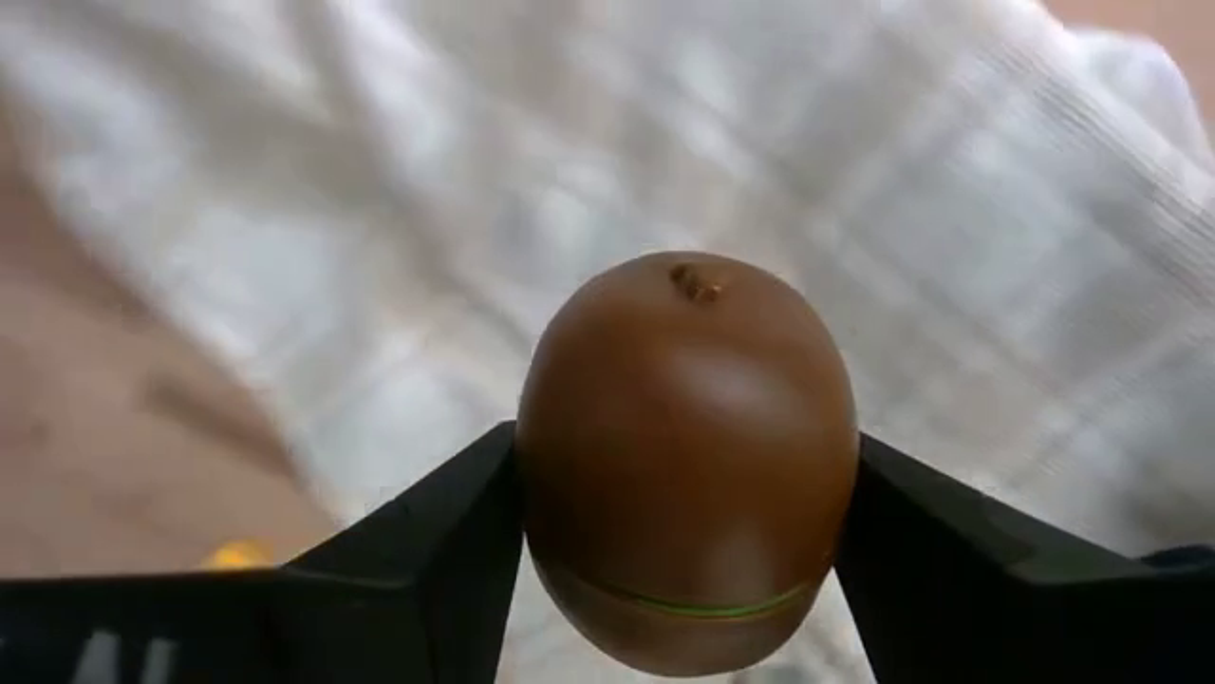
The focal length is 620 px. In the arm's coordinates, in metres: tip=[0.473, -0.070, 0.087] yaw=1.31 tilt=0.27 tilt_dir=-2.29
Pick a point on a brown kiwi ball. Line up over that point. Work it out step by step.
Brown kiwi ball: at (686, 434)
Where the gripper would land: (678, 446)
Offset right in the picture ≈ 0.006 m
Offset up in the picture ≈ 0.017 m
Picture right, in the arm's axes = (cos(yaw), sin(yaw)) = (cos(1.31), sin(1.31)) = (0.258, 0.966)
Picture up, in the arm's axes = (-sin(yaw), cos(yaw)) = (-0.966, 0.258)
Move = offset right · picture right + offset up · picture up = 0.006 · (0.258, 0.966) + 0.017 · (-0.966, 0.258) = (-0.015, 0.010) m
New position = tip + move = (0.473, -0.070) + (-0.015, 0.010) = (0.458, -0.060) m
Length of the move = √((-0.015)² + 0.010²) = 0.018 m
Lined up before moving (within 0.02 m)? 0.018 < 0.02, so yes
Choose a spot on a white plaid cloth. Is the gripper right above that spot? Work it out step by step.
White plaid cloth: at (355, 171)
Where the gripper would land: (678, 446)
Offset right in the picture ≈ -0.114 m
Offset up in the picture ≈ 0.050 m
Picture right, in the arm's axes = (cos(yaw), sin(yaw)) = (cos(1.31), sin(1.31)) = (0.258, 0.966)
Picture up, in the arm's axes = (-sin(yaw), cos(yaw)) = (-0.966, 0.258)
Move = offset right · picture right + offset up · picture up = -0.114 · (0.258, 0.966) + 0.050 · (-0.966, 0.258) = (-0.078, -0.097) m
New position = tip + move = (0.473, -0.070) + (-0.078, -0.097) = (0.395, -0.167) m
Length of the move = √((-0.078)² + (-0.097)²) = 0.124 m
Lined up (within 0.02 m)? 0.124 ≥ 0.02, so no
